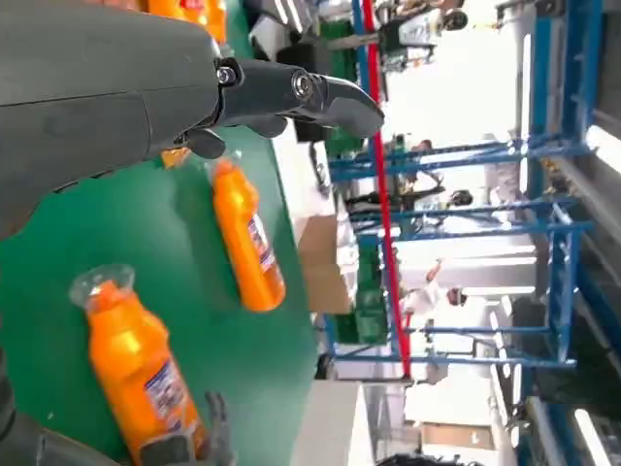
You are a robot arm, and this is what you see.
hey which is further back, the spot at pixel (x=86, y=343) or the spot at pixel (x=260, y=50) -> the spot at pixel (x=260, y=50)
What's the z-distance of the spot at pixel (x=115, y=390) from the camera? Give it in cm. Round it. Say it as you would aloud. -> forty-two centimetres
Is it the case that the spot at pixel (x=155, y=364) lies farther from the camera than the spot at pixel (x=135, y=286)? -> no
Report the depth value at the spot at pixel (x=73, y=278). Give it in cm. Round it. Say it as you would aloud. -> forty-two centimetres
